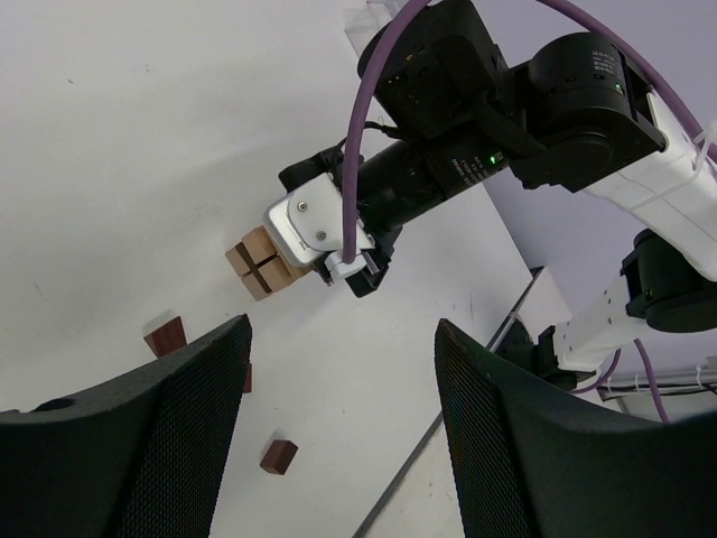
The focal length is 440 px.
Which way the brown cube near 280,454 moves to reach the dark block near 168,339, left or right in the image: left.
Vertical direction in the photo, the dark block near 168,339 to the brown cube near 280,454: down.
